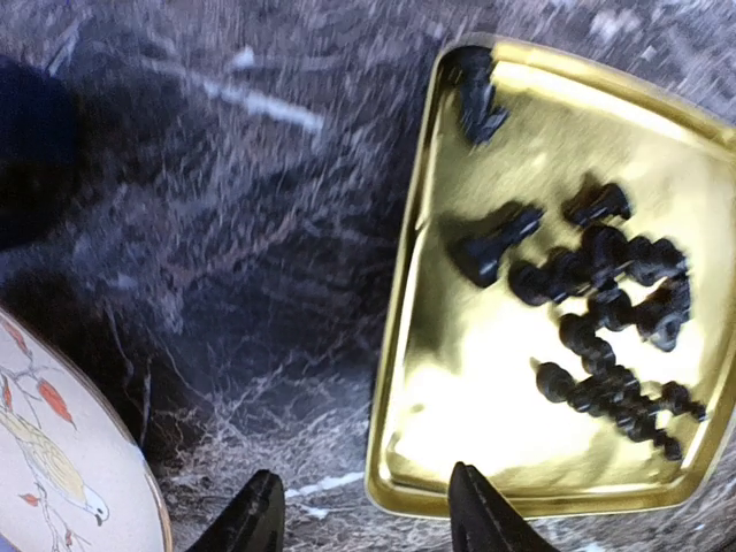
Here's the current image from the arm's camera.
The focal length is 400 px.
The z-distance from the camera to the point at (424, 412) is 14.1 centimetres.
In camera coordinates, the point at (48, 301) has a depth of 14.7 centimetres.
The point at (238, 536) appears at a camera distance of 6.1 centimetres.
Between the point at (92, 66) and the point at (580, 169), the distance is 20.5 centimetres.
